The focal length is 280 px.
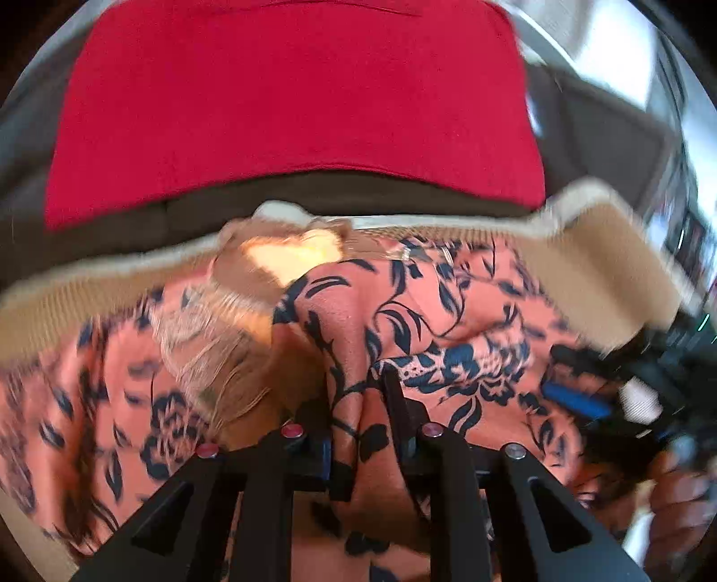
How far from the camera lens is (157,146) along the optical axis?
0.243m

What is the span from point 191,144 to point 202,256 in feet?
0.499

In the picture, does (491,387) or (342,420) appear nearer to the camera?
(342,420)

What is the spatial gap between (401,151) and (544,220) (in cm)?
34.3

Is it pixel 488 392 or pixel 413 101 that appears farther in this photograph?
pixel 413 101

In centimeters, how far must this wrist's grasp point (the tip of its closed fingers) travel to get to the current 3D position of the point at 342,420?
4.3

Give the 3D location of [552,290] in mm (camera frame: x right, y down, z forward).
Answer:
(256, -23, 295)

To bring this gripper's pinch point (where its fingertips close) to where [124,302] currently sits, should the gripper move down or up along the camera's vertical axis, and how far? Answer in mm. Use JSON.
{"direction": "up", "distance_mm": 40}

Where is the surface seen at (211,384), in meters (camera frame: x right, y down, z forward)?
(-0.093, 0.049, 0.154)

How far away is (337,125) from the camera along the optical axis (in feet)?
0.992

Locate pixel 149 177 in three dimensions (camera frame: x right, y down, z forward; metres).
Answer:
(-0.272, -0.170, 0.255)

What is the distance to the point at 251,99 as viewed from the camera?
0.262 m

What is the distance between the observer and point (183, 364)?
160 millimetres

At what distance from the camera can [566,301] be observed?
28.2 centimetres

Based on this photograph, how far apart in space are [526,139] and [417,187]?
292 millimetres

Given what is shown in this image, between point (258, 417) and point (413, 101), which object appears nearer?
point (258, 417)

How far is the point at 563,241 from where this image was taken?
41.5 centimetres

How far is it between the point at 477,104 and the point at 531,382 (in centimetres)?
43.8

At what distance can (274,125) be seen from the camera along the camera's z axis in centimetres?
28.3

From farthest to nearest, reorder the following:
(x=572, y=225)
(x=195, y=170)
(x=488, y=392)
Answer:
1. (x=572, y=225)
2. (x=195, y=170)
3. (x=488, y=392)

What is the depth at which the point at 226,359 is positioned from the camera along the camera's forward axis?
0.537 ft

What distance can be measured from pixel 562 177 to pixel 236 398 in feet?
2.386

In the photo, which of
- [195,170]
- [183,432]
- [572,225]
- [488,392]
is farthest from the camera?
[572,225]

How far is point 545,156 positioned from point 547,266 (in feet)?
1.003

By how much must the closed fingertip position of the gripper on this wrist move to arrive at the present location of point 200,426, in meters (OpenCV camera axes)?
(-0.096, 0.038, 0.008)

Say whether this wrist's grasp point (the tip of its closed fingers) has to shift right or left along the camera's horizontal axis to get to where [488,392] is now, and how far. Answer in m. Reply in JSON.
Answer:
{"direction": "right", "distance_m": 0.091}

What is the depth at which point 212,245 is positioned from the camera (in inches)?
12.47
